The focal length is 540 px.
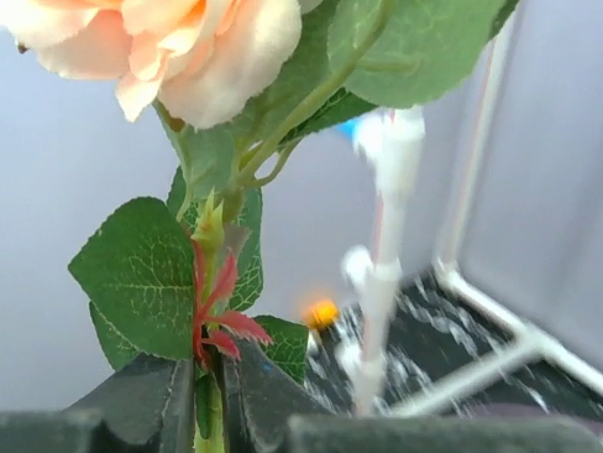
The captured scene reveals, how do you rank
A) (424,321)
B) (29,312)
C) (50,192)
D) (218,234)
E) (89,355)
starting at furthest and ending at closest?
1. (424,321)
2. (89,355)
3. (29,312)
4. (50,192)
5. (218,234)

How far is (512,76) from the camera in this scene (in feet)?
2.699

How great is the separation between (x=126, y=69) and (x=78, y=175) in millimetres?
504

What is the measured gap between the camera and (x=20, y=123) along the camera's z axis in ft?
1.593

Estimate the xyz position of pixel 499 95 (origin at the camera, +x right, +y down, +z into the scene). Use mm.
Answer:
(285, -190, 847)

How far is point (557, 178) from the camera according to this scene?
822 millimetres

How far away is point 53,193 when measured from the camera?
53.7cm

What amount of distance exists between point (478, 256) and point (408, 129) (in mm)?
595

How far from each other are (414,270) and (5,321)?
73.5 cm

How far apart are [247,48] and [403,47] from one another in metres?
0.027

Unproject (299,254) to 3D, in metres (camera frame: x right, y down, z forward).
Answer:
(-0.006, 0.044, 0.848)

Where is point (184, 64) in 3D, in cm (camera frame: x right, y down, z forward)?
(-1.9, -2.6, 8.6)

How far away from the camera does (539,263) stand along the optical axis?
2.936ft

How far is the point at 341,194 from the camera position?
0.840 meters

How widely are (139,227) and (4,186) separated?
0.482 metres

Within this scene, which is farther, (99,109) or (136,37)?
(99,109)

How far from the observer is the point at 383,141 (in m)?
0.462

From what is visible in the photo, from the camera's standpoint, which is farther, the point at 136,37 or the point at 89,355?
the point at 89,355

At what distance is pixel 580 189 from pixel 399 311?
1.108 ft

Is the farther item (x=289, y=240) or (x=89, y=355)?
(x=289, y=240)

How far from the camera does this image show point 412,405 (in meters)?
0.791

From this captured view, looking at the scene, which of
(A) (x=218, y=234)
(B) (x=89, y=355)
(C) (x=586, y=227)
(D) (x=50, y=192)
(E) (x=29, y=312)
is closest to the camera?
(A) (x=218, y=234)

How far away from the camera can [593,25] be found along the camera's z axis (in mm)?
717
